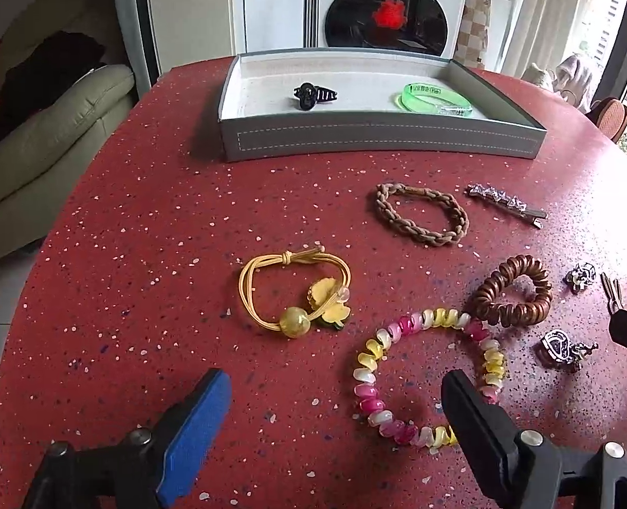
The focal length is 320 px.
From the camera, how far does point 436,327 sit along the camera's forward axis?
141 millimetres

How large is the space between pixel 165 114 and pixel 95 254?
20.6cm

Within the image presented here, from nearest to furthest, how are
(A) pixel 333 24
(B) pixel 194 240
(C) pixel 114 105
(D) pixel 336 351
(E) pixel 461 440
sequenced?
(E) pixel 461 440
(D) pixel 336 351
(B) pixel 194 240
(C) pixel 114 105
(A) pixel 333 24

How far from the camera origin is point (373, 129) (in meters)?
0.219

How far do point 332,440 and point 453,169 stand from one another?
21.0cm

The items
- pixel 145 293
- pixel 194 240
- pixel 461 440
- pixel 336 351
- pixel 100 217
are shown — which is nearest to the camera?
pixel 461 440

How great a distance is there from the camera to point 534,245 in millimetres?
177

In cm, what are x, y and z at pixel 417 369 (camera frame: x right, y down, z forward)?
(4.6, 5.0, 12.8)

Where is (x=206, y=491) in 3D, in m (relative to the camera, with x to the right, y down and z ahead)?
(-0.045, 0.092, 0.095)

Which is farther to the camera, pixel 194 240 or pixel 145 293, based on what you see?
pixel 194 240

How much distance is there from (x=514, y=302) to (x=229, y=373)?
0.152 m

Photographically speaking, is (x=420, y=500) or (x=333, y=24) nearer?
(x=420, y=500)

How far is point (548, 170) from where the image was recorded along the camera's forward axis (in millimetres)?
244

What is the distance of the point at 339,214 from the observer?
19.0cm

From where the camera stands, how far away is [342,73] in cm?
35.6

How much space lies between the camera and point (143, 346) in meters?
0.137

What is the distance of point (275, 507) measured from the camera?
92 mm

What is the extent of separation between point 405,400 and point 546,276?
0.357 feet

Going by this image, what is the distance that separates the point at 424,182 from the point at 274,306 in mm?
139

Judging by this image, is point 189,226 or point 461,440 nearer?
point 461,440

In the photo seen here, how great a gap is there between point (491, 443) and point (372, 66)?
16.68 inches

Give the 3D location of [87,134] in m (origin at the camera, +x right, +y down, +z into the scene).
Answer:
(-0.618, -0.343, 0.659)

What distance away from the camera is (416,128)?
0.724 ft
